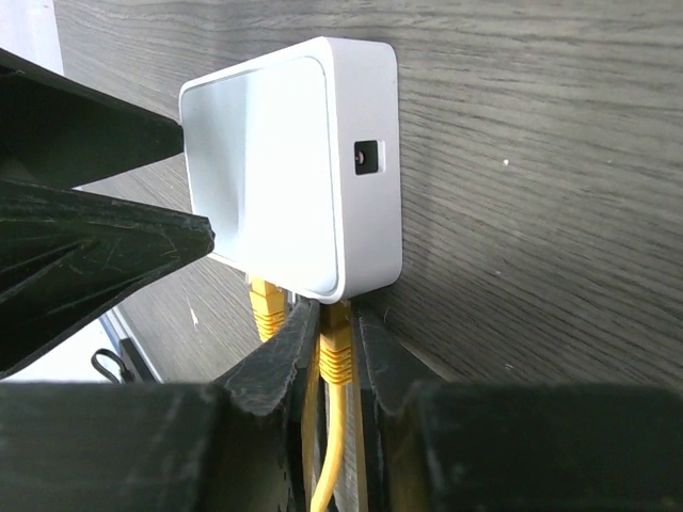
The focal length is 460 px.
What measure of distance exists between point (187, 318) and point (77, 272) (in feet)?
0.584

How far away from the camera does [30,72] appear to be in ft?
0.514

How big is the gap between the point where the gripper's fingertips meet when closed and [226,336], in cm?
12.9

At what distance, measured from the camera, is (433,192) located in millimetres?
121

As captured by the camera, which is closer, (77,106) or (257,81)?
(257,81)

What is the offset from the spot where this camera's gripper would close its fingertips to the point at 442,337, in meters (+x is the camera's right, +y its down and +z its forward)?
(0.030, 0.005, -0.021)

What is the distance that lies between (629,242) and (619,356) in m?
0.023

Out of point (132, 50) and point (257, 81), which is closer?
point (257, 81)

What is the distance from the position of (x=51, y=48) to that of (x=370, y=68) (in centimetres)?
51.3

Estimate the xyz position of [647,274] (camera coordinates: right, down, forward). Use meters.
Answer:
(0.057, 0.003, 0.084)

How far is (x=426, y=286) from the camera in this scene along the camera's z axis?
0.424ft

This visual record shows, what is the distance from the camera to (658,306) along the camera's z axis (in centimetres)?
8.4

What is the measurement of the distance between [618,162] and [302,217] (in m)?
0.079

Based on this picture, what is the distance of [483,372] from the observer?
0.119m

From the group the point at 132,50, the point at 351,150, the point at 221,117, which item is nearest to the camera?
the point at 351,150

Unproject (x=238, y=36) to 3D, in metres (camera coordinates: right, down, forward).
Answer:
(-0.041, -0.087, 0.182)

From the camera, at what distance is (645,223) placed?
83 millimetres

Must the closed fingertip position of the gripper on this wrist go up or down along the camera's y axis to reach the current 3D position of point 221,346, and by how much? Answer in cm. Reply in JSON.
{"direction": "down", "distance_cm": 3.5}

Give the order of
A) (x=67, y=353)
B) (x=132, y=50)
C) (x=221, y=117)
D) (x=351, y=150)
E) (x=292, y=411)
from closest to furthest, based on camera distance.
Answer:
(x=292, y=411) → (x=351, y=150) → (x=221, y=117) → (x=132, y=50) → (x=67, y=353)

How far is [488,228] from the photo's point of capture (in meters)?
0.109

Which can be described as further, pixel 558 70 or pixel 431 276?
pixel 431 276

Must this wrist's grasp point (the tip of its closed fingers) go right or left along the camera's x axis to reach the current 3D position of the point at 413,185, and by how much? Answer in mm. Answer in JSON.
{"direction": "right", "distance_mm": 21}

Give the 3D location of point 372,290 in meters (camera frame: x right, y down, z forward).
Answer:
(0.010, 0.011, 0.148)

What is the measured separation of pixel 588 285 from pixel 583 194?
0.061 ft

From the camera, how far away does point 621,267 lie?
0.087 metres

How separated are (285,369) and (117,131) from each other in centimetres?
13.8

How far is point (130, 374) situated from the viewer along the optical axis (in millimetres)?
446
